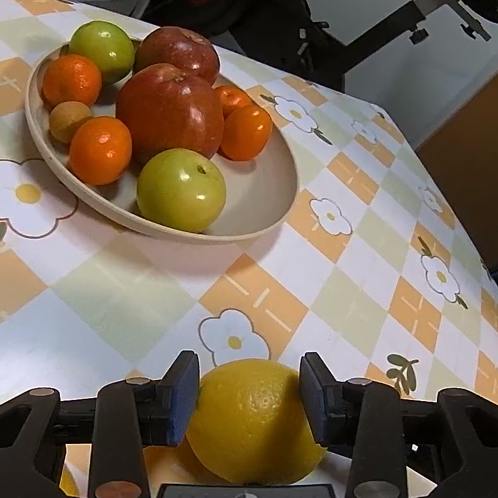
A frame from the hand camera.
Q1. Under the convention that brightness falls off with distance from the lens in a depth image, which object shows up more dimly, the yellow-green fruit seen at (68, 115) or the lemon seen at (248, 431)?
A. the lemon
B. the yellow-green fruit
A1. B

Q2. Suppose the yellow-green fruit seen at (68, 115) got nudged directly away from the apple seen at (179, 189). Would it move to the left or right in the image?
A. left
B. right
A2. A

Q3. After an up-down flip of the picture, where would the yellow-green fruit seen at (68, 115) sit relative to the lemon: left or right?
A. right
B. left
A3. B

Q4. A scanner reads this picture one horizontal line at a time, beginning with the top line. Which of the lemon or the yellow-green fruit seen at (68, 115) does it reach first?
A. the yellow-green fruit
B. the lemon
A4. A

